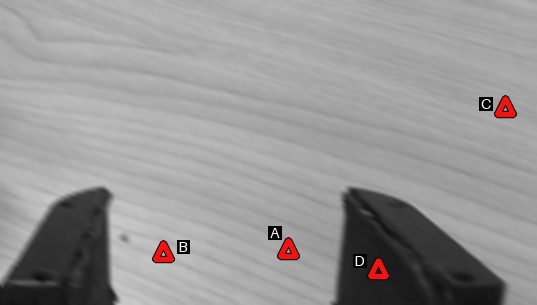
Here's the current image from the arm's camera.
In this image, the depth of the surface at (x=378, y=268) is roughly 9.1 centimeters.
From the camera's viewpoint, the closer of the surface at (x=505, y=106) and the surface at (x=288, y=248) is the surface at (x=288, y=248).
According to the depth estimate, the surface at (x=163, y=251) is 16.0 centimeters from the camera.
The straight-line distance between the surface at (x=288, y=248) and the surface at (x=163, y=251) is 3.7 centimeters.
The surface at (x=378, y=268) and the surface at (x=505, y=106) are 12.9 centimeters apart.
